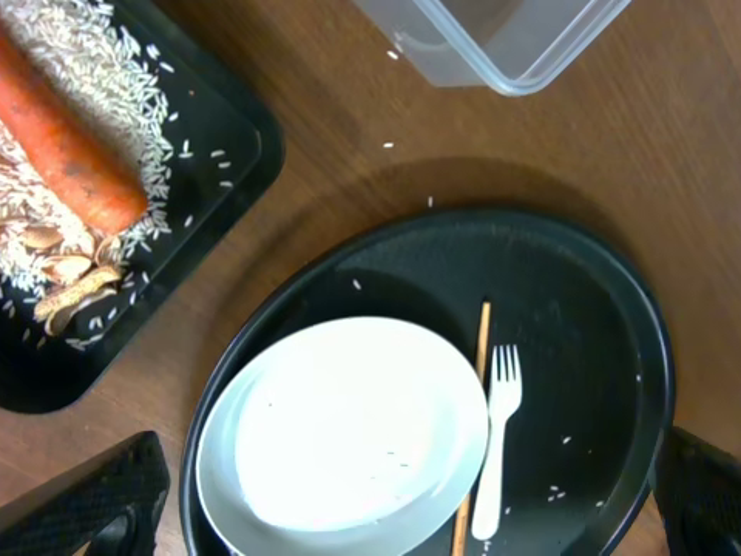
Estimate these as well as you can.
Can you tell which is nearer the fingertips, the plate at 345,431 or the carrot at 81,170?
carrot
What is the separation between the fingertips and the black tray at 30,379? In meters, please. Number only.
0.260
